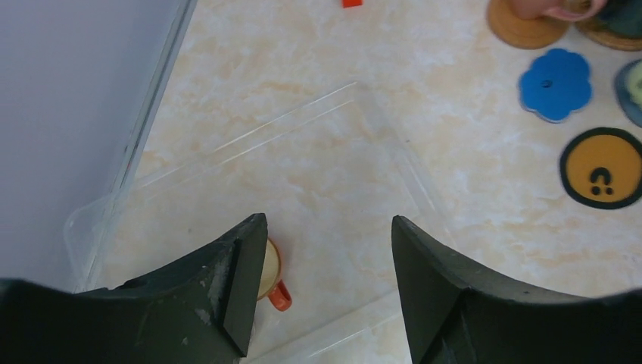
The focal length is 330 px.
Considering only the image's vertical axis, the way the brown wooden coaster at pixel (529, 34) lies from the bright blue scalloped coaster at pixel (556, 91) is up.
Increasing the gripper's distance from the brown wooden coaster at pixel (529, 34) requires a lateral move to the left.
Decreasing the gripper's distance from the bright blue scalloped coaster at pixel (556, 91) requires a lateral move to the right.
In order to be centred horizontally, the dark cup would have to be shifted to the left.
